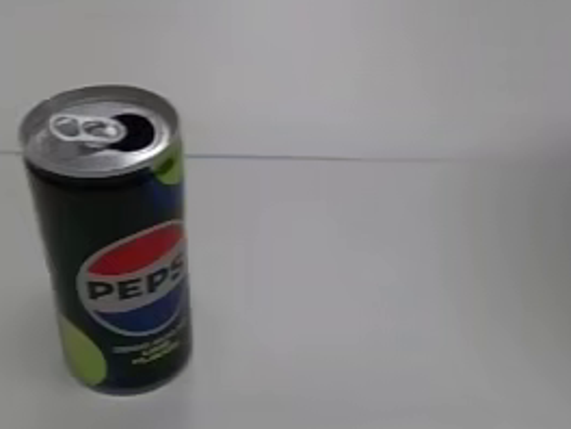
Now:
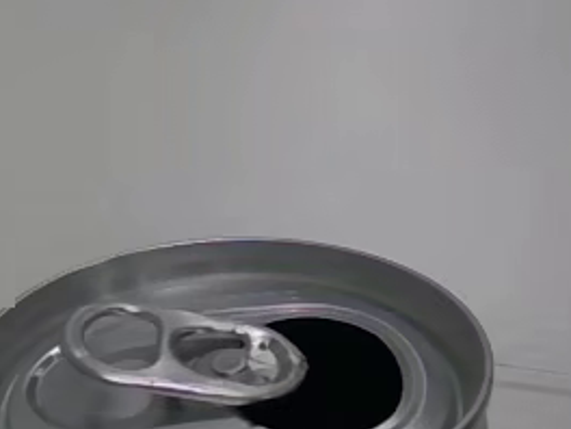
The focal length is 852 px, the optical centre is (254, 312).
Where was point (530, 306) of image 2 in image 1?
[360, 126]
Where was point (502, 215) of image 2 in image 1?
[345, 85]
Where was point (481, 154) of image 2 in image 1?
[333, 56]
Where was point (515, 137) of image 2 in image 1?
[354, 46]
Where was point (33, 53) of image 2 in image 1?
[45, 22]
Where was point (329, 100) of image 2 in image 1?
[238, 35]
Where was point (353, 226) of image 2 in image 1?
[257, 97]
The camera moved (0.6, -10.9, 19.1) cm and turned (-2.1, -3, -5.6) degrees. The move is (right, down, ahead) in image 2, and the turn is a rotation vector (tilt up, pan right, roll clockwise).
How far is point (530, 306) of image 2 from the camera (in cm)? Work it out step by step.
Match in image 1: (360, 126)
Lens distortion: small
With the camera's turn undone = (360, 126) rotated by (2.1, 3, 5.6) degrees = (426, 105)
Shift in y = 105 - 306 = -201 px
Pixels from centre = 105 - 312 = -207 px
Depth = (focal length · move down - pixels from centre · move ahead) / shift = (852 · (-10.9) - (-207) · 19.1) / (-201) = (-9286.8 - (-3953.7)) / (-201) = -5333.1 / (-201) = 26.5 cm
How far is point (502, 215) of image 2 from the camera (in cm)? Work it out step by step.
Match in image 1: (345, 85)
Lens distortion: small
With the camera's turn undone = (345, 85) rotated by (2.1, 3, 5.6) degrees = (415, 62)
Shift in y = 62 - 215 = -153 px
Pixels from centre = 62 - 312 = -250 px
Depth = (focal length · move down - pixels from centre · move ahead) / shift = (852 · (-10.9) - (-250) · 19.1) / (-153) = (-9286.8 - (-4775)) / (-153) = -4511.8 / (-153) = 29.5 cm
